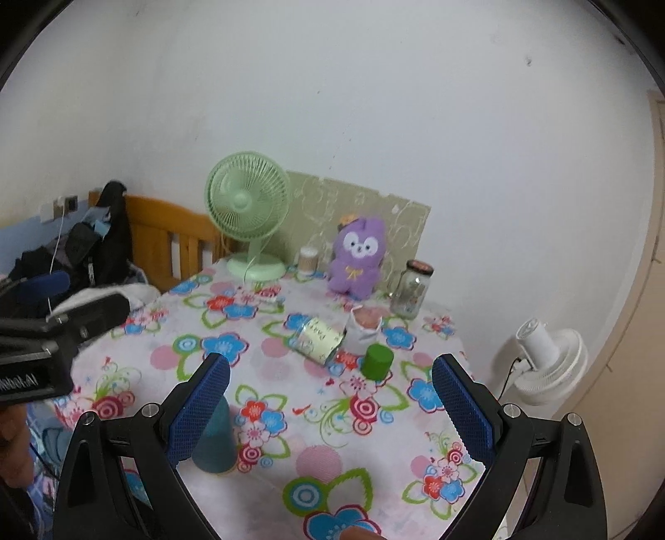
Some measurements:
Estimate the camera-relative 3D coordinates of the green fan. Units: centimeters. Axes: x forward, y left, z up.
(52.5, 18.4, 21.0)
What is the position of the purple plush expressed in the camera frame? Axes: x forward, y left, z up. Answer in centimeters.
(66.5, -7.4, 10.0)
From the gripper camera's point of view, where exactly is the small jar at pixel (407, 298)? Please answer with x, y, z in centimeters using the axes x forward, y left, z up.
(62.9, -19.5, -3.6)
